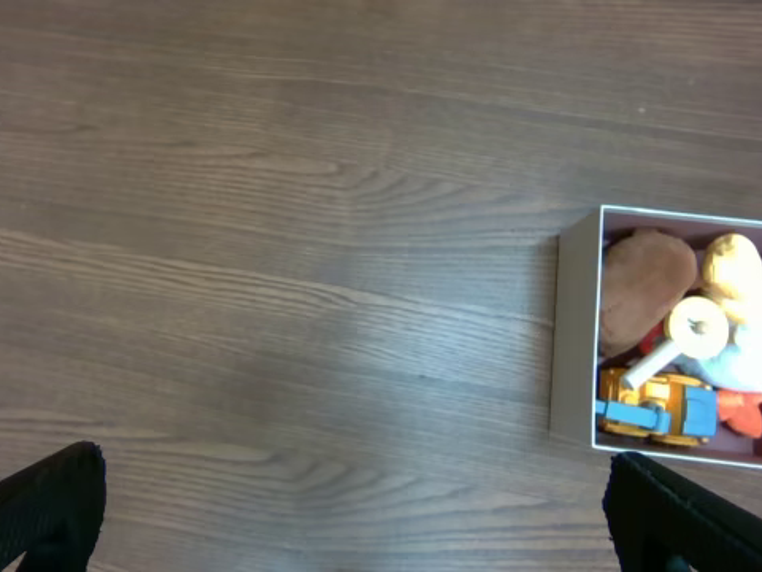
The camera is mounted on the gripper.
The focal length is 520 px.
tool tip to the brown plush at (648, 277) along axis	0.311 m.
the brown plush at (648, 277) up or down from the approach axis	Down.
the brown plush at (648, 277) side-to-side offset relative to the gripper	Right by 0.236 m.
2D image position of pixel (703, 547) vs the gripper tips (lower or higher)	Lower.
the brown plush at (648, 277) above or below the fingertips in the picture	Above.
